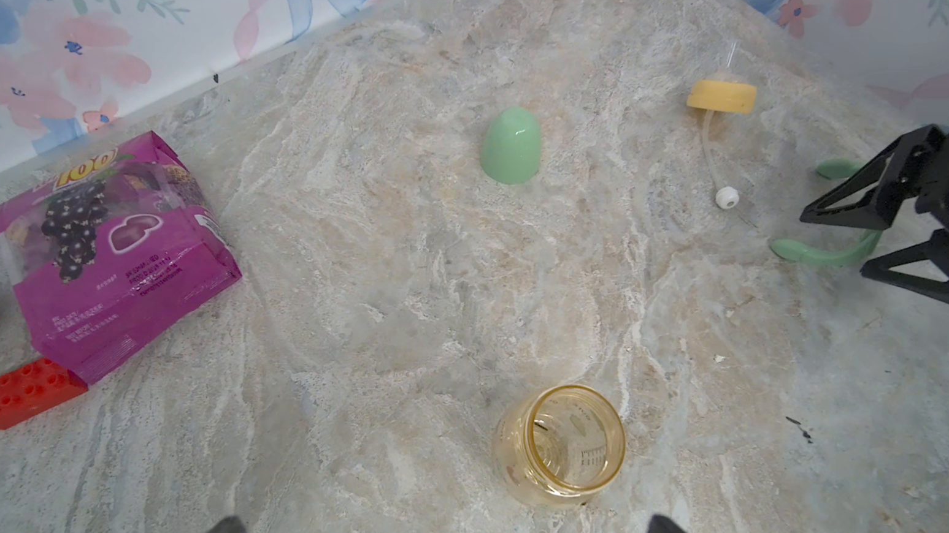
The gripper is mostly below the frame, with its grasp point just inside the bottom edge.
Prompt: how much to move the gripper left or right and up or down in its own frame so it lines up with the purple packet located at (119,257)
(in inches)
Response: 9.4 in to the left / 0.9 in down

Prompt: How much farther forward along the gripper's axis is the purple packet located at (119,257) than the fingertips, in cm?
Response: 21.7 cm

